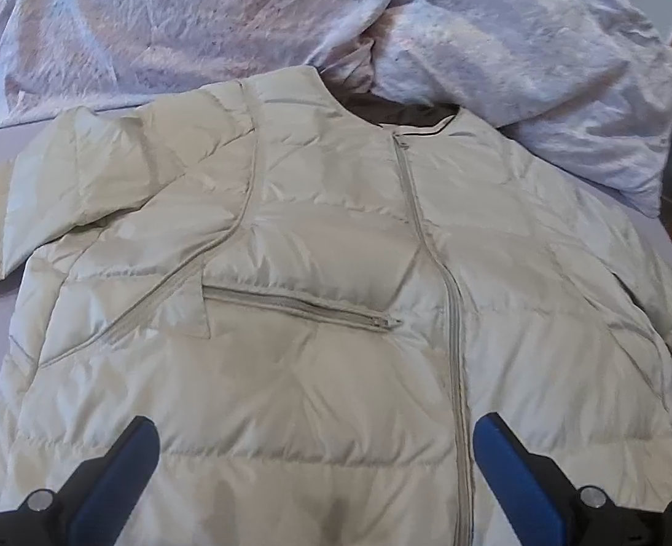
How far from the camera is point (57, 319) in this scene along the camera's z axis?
0.618 feet

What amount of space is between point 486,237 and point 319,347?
19.5 centimetres

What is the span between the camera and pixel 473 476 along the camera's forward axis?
19.3 centimetres

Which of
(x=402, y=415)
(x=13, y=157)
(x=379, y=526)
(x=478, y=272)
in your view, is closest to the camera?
(x=379, y=526)

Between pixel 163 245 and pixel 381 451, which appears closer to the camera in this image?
pixel 381 451

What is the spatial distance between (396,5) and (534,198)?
1.023 feet

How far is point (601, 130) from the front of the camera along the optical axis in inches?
18.06

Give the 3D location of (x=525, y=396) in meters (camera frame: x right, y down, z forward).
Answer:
(0.126, 0.078, 0.218)

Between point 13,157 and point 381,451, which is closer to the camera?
point 381,451

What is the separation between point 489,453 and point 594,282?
318mm

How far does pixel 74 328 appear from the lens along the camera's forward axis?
18.4cm

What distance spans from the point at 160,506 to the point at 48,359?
11.6 centimetres

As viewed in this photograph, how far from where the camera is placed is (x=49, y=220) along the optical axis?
0.23m

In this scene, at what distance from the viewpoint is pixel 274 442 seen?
0.17m

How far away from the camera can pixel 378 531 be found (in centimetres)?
16.5

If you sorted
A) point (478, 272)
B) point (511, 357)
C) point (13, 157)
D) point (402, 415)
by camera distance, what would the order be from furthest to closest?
1. point (13, 157)
2. point (478, 272)
3. point (511, 357)
4. point (402, 415)

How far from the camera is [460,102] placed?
465 mm

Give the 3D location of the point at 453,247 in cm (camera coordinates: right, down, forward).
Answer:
(9.7, -2.2, 30.3)

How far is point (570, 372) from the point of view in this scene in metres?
0.23

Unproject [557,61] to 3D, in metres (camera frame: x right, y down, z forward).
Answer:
(0.308, -0.303, 0.401)

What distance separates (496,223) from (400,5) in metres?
0.33

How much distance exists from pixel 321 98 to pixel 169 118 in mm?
171

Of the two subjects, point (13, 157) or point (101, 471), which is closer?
point (101, 471)
